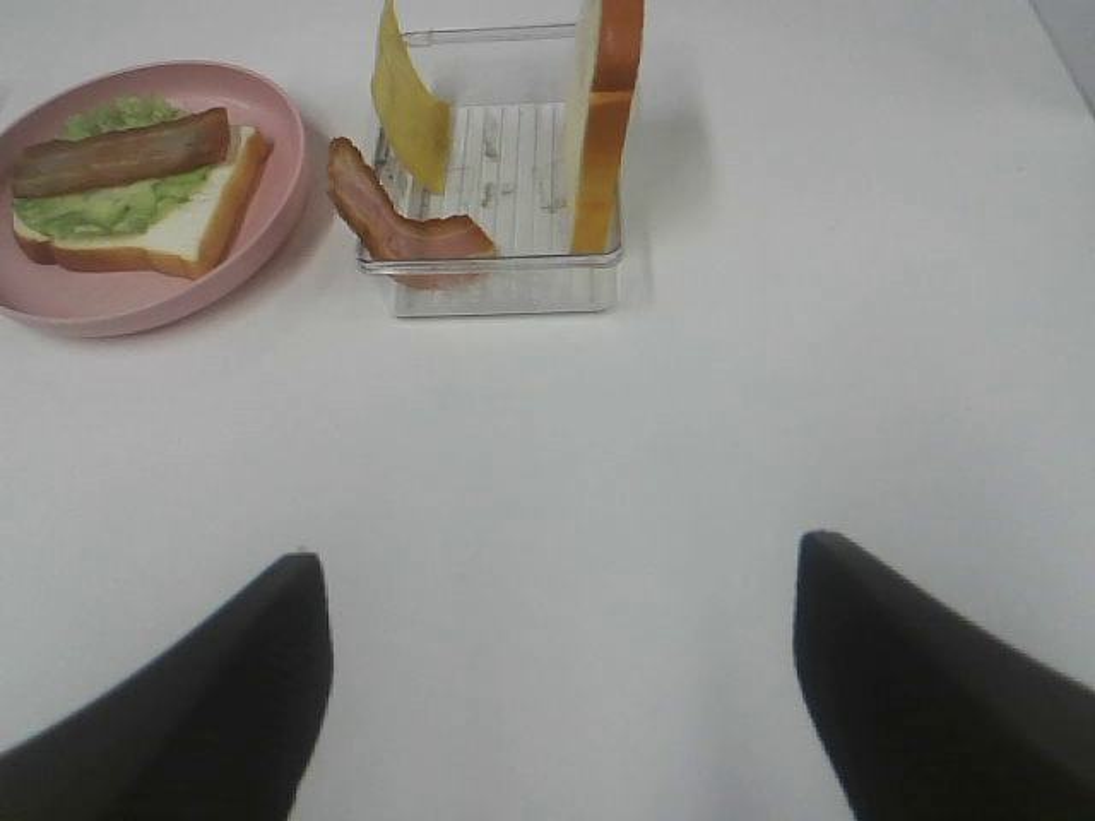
Q1. How long is the strip at (59, 166) please?
A1. Approximately 5 inches

Q2. What's the z-distance of the strip at (59, 166) from the camera?
A2. Approximately 20 inches

Q3. Which one is farther, camera-wise: the plate at (74, 303) or the bread at (587, 141)?
A3. The plate

